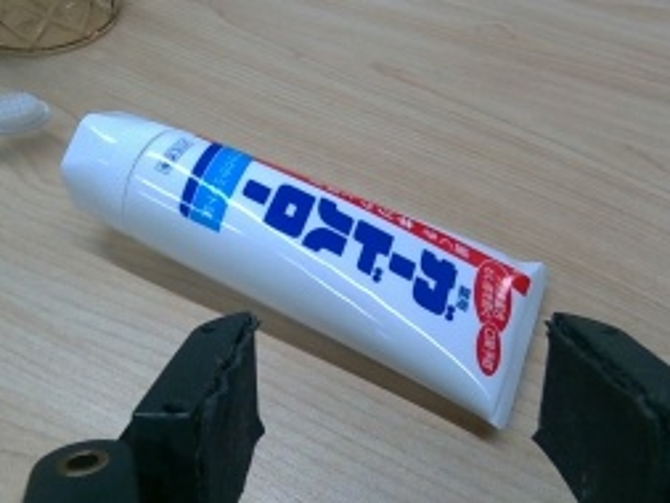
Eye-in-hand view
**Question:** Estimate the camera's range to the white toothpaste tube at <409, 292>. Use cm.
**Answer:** 16.5 centimeters

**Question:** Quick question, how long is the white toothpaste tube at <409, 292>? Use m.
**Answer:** 0.152 meters

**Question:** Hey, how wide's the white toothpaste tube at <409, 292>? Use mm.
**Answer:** 41 millimeters

